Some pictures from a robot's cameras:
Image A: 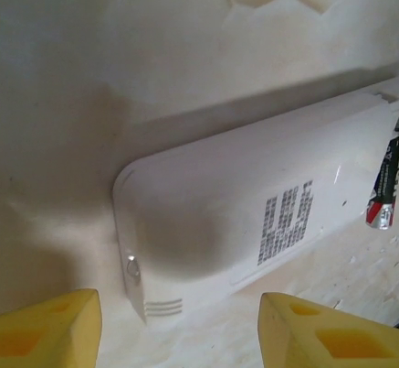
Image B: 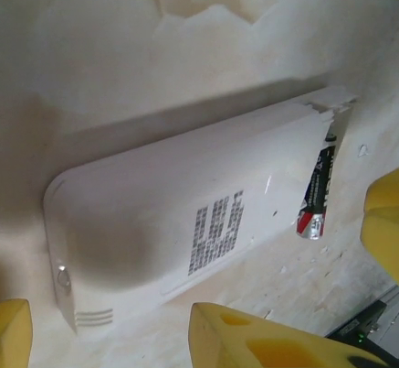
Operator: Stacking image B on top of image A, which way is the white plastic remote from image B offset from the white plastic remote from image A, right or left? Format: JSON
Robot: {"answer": "left"}
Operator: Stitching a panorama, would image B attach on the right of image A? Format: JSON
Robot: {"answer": "yes"}
